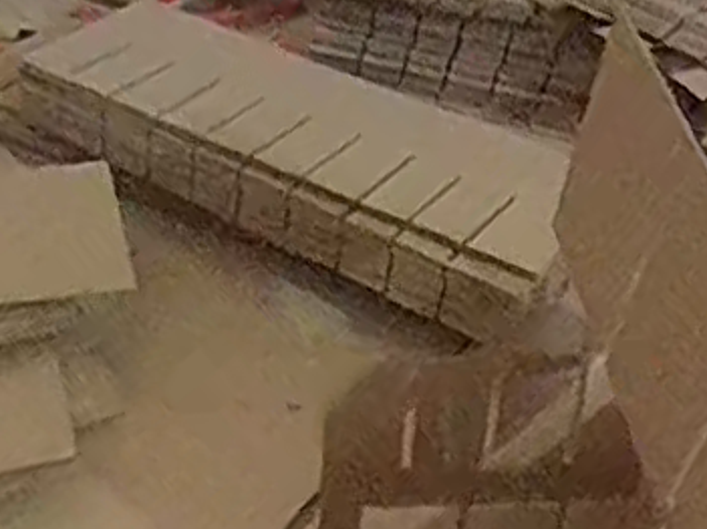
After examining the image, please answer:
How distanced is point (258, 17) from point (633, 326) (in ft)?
1.792

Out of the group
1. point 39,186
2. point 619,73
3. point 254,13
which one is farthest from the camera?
point 254,13

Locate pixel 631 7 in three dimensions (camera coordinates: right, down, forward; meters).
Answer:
(0.197, -0.183, 0.799)

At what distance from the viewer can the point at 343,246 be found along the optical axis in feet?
2.073

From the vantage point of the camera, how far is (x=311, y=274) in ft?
2.086

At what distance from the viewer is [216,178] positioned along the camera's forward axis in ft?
2.144

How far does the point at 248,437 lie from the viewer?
1.996 ft

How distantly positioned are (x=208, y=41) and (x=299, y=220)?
15.3 cm

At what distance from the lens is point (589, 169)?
0.468 m

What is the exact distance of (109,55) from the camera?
0.729m

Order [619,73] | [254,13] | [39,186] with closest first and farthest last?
[619,73] → [39,186] → [254,13]

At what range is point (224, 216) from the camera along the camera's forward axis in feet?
2.120

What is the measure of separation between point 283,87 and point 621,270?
30.4 centimetres

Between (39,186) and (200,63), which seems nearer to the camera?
(200,63)

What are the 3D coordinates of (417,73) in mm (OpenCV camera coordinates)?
(48, -142, 848)

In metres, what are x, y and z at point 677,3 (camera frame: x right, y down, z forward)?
(0.225, -0.182, 0.782)

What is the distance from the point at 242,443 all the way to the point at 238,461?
1.0 cm

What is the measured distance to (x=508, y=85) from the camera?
835mm

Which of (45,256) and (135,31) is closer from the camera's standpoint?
(135,31)

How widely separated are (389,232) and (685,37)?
27.5 cm

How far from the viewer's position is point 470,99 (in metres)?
0.851

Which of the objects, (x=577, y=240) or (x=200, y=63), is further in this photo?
(x=200, y=63)

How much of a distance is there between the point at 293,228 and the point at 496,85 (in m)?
0.267
